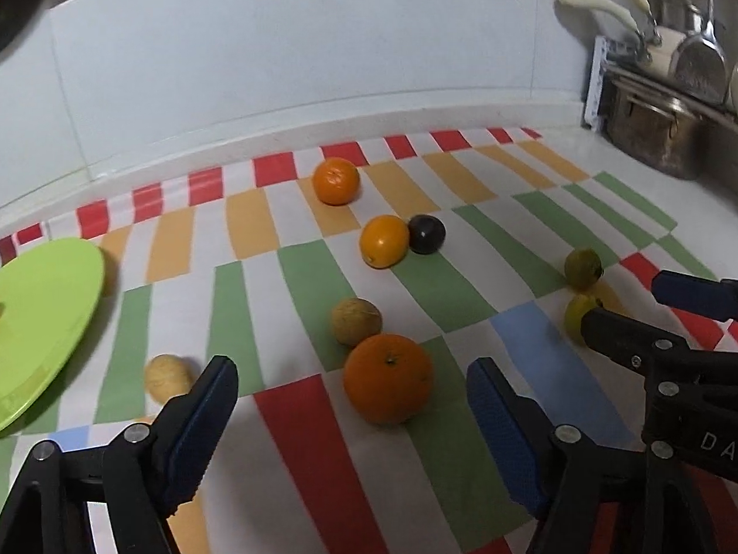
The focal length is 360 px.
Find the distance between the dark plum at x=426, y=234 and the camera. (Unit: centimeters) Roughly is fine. 24 centimeters
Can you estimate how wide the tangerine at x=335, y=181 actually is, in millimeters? 41 millimeters
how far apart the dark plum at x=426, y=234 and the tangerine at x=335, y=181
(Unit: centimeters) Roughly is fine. 10 centimeters
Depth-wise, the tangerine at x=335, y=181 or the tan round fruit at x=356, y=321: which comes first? the tan round fruit
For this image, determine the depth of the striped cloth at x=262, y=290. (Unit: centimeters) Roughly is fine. 23 centimeters
